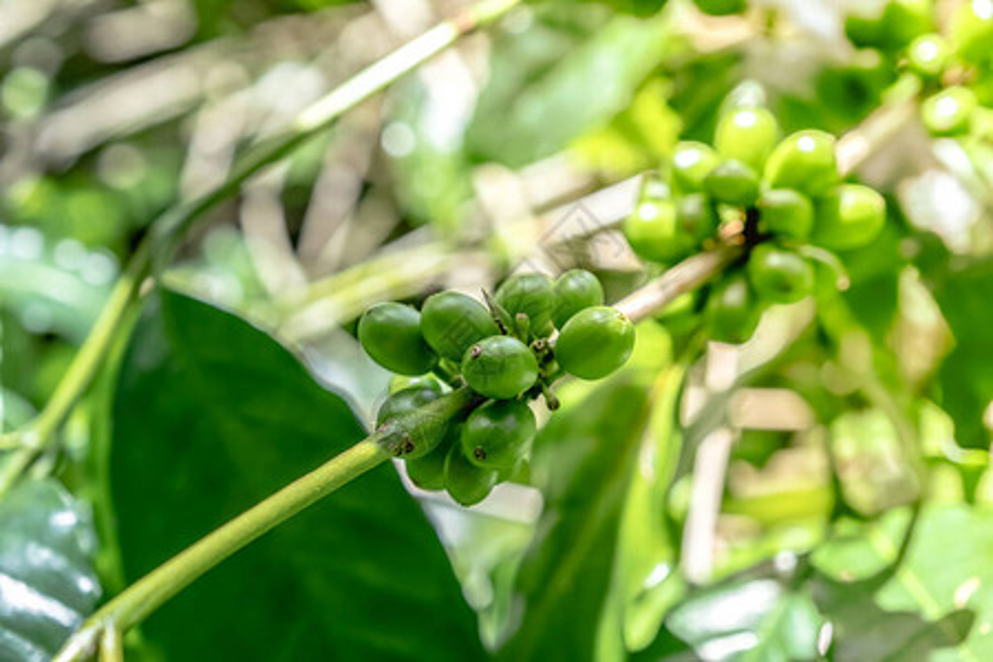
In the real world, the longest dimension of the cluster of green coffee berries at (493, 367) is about 4cm.
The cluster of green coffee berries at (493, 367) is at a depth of 25cm.
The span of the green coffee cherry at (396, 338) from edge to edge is 1cm.
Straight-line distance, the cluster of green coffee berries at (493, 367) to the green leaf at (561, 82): 20cm.
